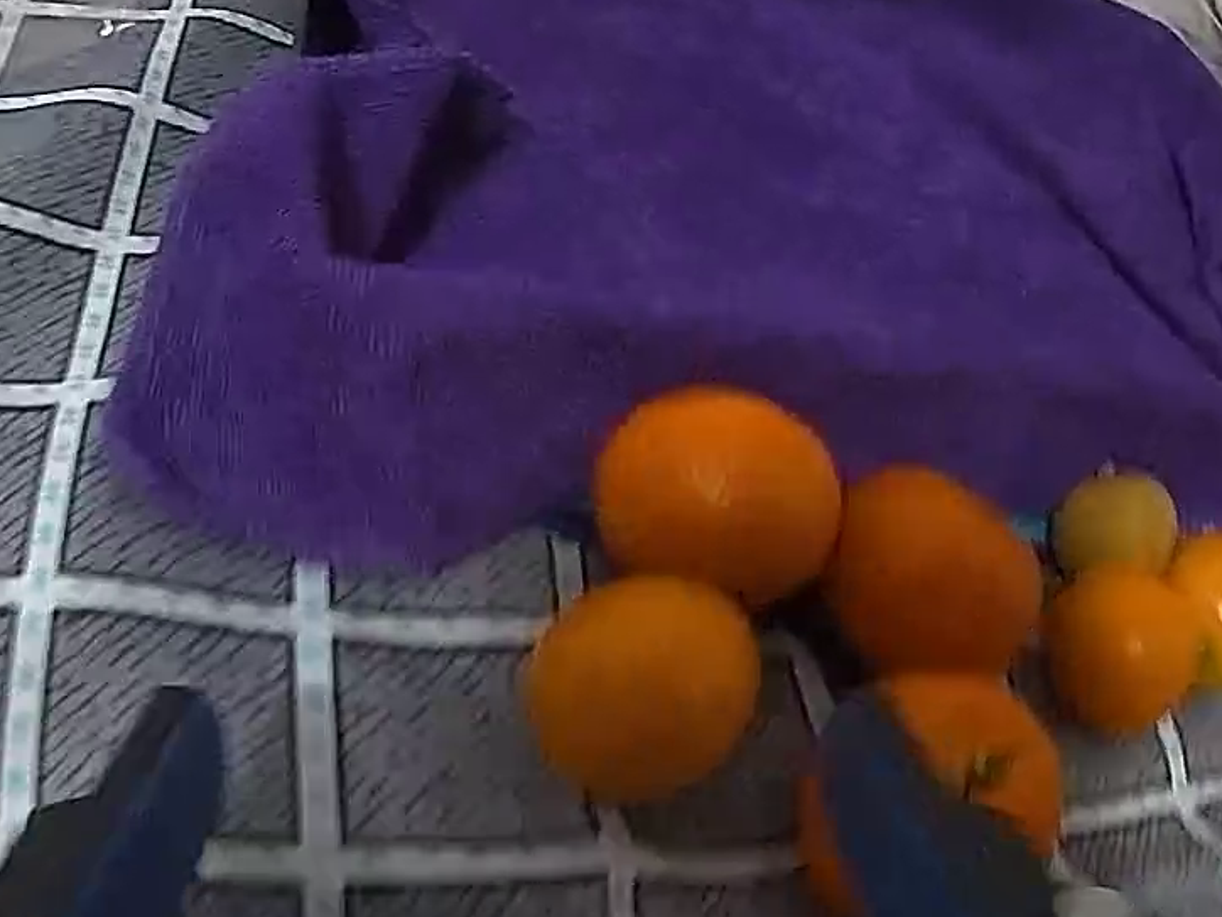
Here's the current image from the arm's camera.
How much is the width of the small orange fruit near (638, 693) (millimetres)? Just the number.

33

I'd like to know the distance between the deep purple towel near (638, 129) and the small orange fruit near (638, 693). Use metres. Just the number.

0.157

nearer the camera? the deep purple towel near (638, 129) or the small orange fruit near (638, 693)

small orange fruit

